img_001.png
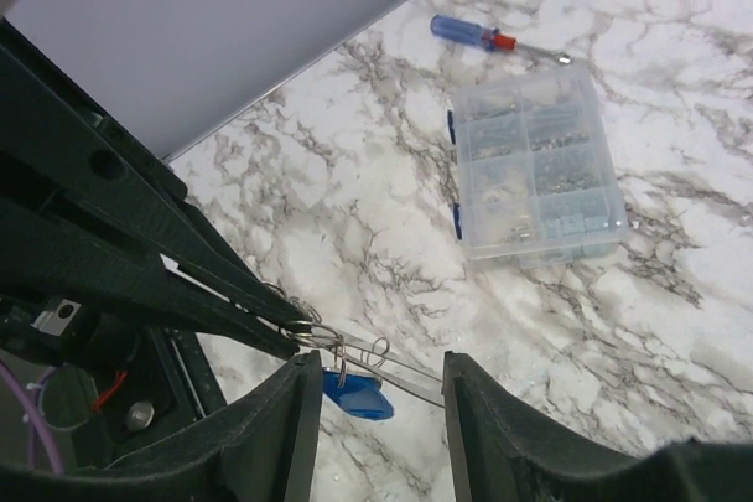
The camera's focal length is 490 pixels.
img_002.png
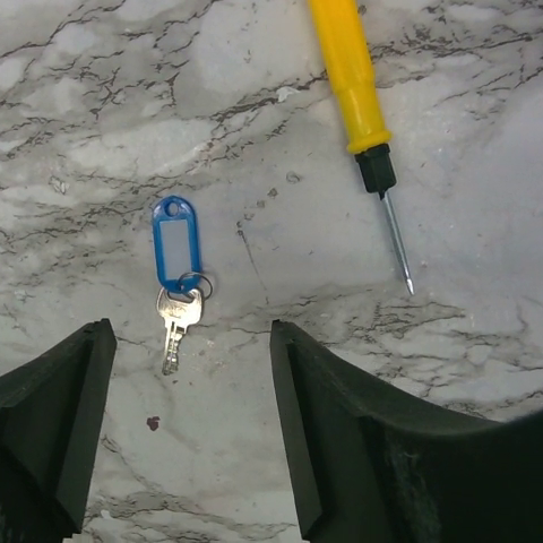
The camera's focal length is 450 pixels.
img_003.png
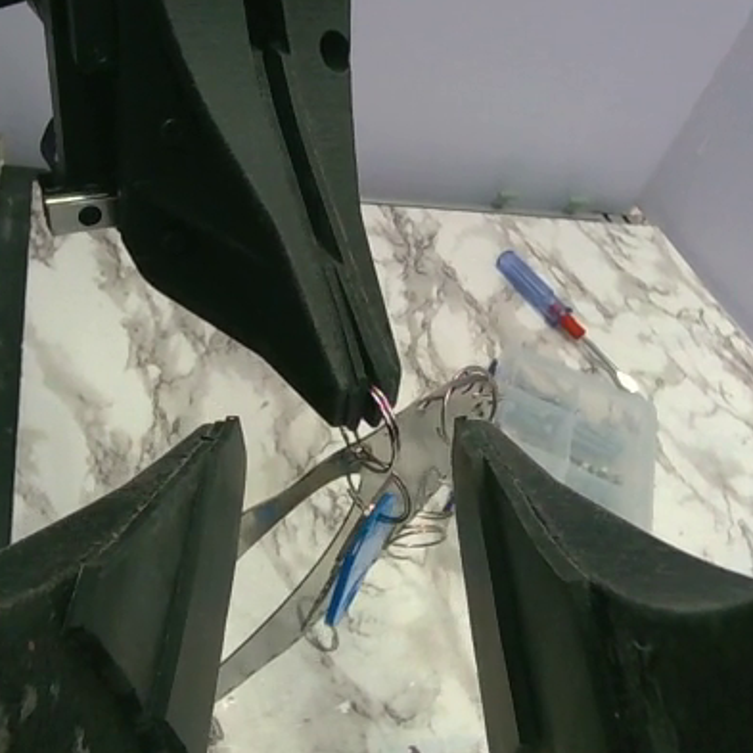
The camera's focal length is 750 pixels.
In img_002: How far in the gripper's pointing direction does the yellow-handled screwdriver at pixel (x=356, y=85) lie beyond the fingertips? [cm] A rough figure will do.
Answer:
around 9 centimetres
